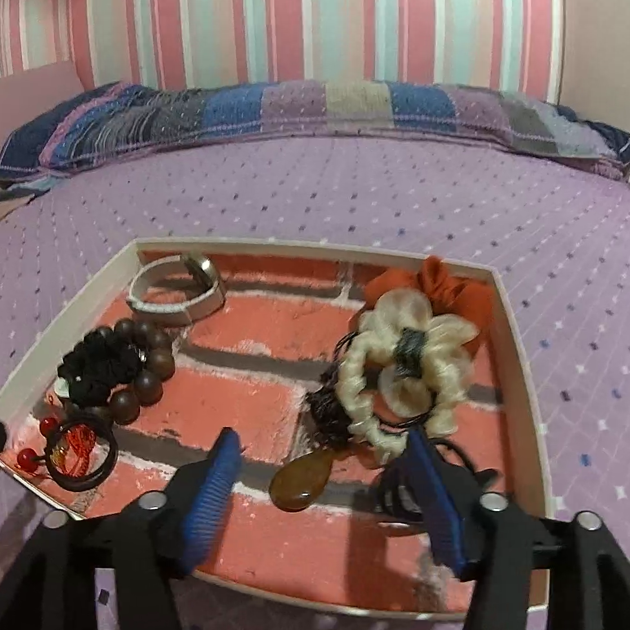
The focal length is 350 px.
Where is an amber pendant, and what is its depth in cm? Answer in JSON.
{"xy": [300, 485], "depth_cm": 16.3}
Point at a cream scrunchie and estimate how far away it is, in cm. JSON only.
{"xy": [404, 372], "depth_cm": 18.3}
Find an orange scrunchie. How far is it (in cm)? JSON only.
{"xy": [433, 285], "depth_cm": 23.4}
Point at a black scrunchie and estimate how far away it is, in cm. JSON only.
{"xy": [123, 372], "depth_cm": 19.2}
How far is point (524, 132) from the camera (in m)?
0.70
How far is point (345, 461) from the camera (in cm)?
17.9
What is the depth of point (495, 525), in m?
0.06
